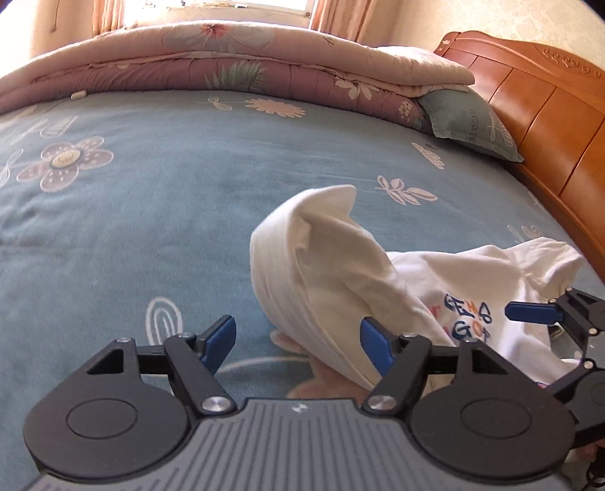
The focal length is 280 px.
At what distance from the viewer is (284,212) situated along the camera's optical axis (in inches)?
6.24

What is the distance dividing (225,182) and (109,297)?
7.80 inches

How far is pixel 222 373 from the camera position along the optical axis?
16.8cm

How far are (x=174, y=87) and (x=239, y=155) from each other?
0.477m

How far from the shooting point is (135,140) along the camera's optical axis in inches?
14.49

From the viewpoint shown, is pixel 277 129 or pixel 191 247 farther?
pixel 277 129

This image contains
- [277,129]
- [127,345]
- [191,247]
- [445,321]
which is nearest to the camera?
[127,345]

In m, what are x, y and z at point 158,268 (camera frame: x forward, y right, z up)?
(0.213, -0.117, -0.012)

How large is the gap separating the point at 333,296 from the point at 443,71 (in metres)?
0.981

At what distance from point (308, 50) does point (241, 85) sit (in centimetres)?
21.8

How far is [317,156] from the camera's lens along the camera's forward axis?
446 mm

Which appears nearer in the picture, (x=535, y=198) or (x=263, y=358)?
(x=263, y=358)

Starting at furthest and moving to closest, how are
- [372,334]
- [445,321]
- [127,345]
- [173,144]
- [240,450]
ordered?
[173,144]
[445,321]
[372,334]
[127,345]
[240,450]

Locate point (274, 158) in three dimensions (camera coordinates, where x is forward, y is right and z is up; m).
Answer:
(0.403, -0.037, 0.143)

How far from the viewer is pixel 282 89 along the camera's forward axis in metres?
0.695

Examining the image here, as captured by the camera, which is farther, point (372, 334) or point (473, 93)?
point (473, 93)

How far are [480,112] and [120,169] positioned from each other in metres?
1.007

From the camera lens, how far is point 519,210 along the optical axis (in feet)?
1.831

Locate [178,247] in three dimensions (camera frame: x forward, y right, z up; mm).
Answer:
(235, -108, 6)

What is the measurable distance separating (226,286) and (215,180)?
162 millimetres

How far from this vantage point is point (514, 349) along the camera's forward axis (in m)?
0.199

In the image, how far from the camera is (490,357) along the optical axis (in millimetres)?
74

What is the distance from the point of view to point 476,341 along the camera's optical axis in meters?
0.085
